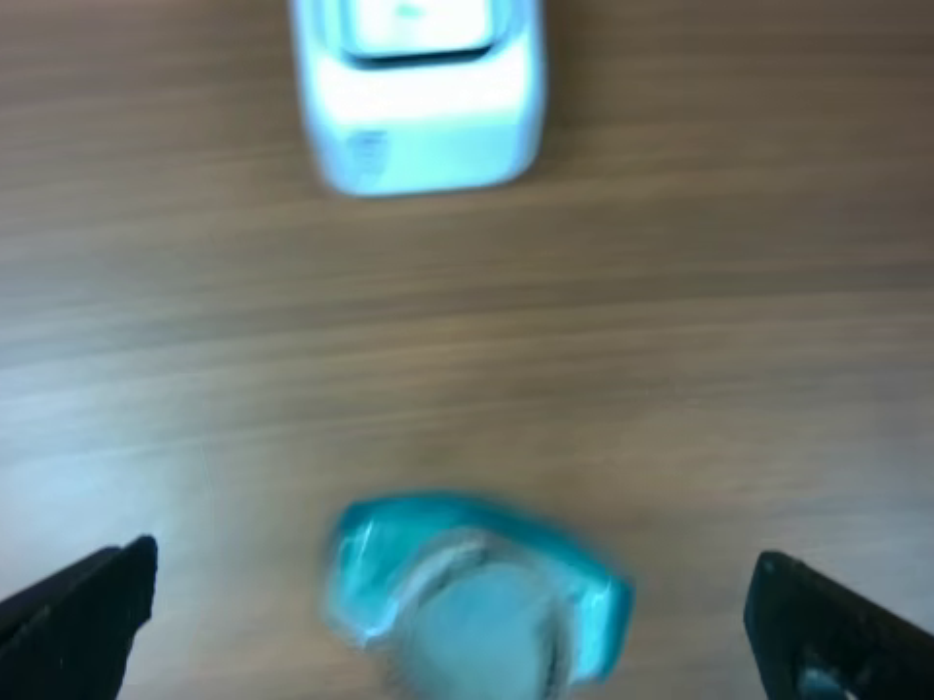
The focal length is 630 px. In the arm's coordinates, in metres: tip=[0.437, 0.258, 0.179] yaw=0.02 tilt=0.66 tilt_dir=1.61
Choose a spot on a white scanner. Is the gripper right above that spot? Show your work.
White scanner: at (421, 69)
Going straight down, the gripper lands at: (450, 527)
Gap right in the image: about -0.013 m
Gap up in the image: about 0.178 m
Image right, in the arm's axes = (cos(yaw), sin(yaw)) = (cos(0.02), sin(0.02)) = (1.000, 0.020)
Image up, in the arm's axes = (-sin(yaw), cos(yaw)) = (-0.020, 1.000)
Move = gap right * image right + gap up * image up = -0.013 * (1.000, 0.020) + 0.178 * (-0.020, 1.000) = (-0.017, 0.178) m
Target = tip + move = (0.437, 0.258) + (-0.017, 0.178) = (0.420, 0.436) m
Distance to move = sqrt((-0.017)^2 + 0.178^2) = 0.179 m
Lined up (within 0.02 m)? 0.179 >= 0.02, so no
